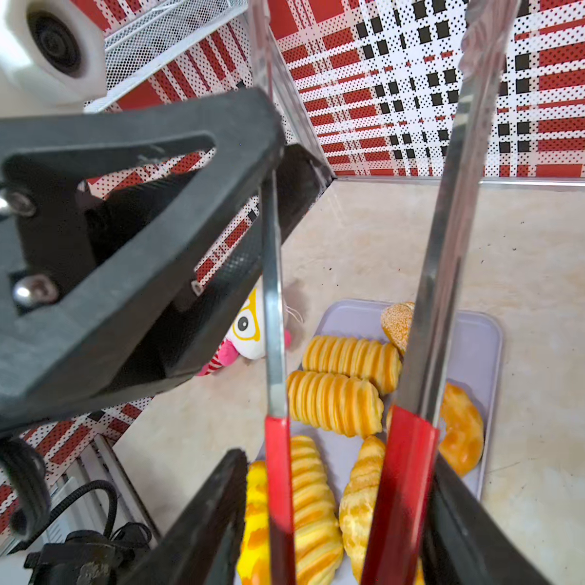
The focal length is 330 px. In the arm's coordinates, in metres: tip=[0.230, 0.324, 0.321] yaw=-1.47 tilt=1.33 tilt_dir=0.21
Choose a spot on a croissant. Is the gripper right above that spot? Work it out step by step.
Croissant: at (331, 400)
Spot straight below the gripper: (326, 473)
Offset right in the picture ≈ -0.098 m
Offset up in the picture ≈ 0.171 m
Picture right, in the arm's axes = (cos(yaw), sin(yaw)) = (cos(-1.47), sin(-1.47)) = (0.101, -0.995)
Picture up, in the arm's axes = (-sin(yaw), cos(yaw)) = (0.995, 0.101)
Move = offset right · picture right + offset up · picture up = -0.098 · (0.101, -0.995) + 0.171 · (0.995, 0.101) = (0.160, 0.115) m
Goal = tip + move = (0.230, 0.324) + (0.160, 0.115) = (0.390, 0.439) m
Length of the move = √(0.160² + 0.115²) = 0.197 m
Lined up (within 0.02 m)? 0.197 ≥ 0.02, so no
